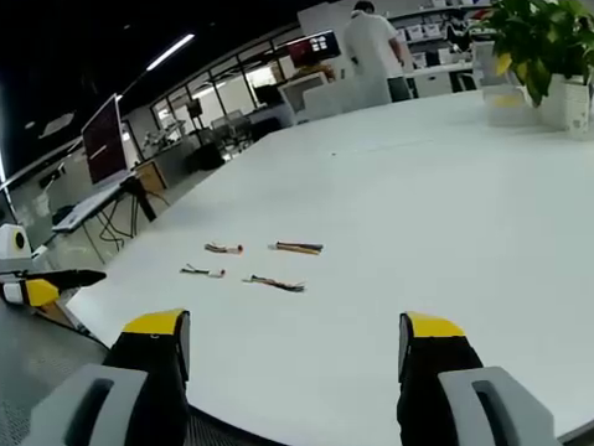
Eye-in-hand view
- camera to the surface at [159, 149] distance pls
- About 4.88 metres.
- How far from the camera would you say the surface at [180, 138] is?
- About 5.04 metres.
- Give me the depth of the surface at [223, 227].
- About 0.49 metres.
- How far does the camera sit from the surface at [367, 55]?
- About 2.08 metres.
